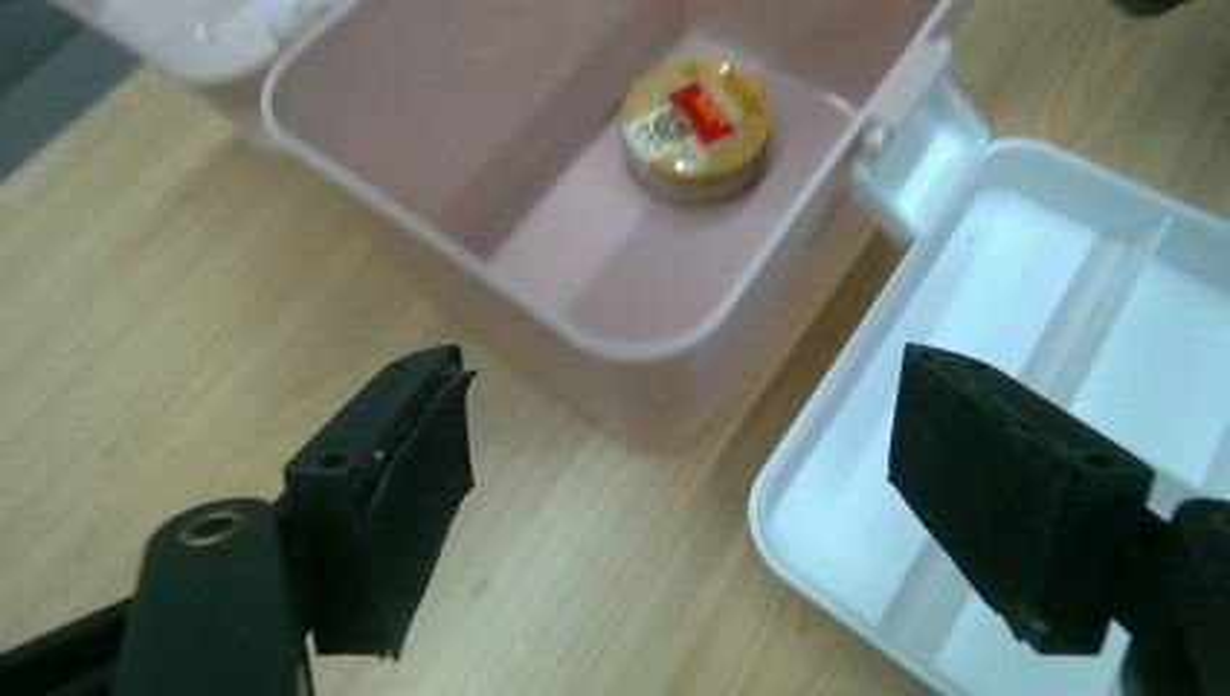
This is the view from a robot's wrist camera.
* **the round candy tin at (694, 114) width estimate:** 0.066 m
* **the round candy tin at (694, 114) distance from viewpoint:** 0.290 m
